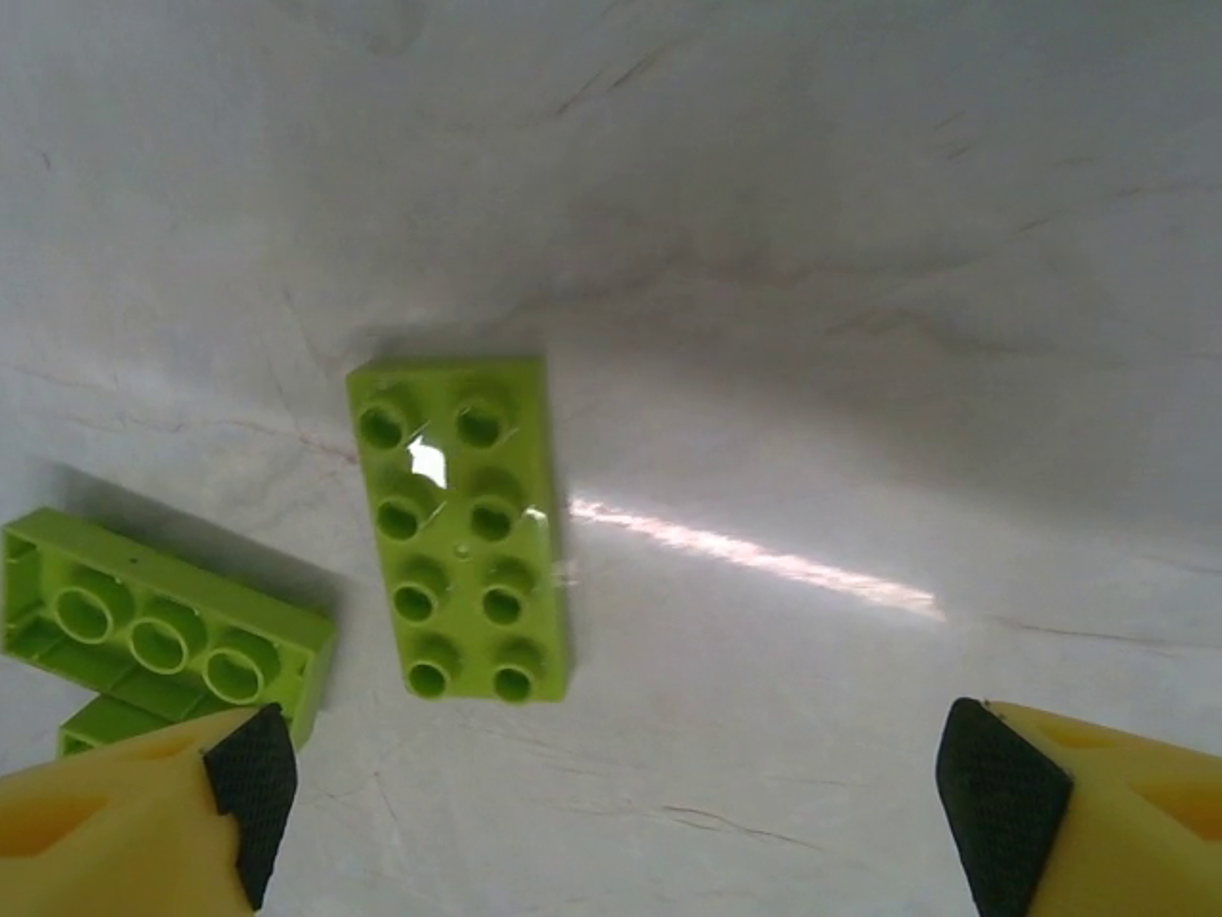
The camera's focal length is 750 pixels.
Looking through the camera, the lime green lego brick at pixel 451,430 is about 4.7 inches away.
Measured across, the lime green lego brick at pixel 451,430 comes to 1.2 inches.
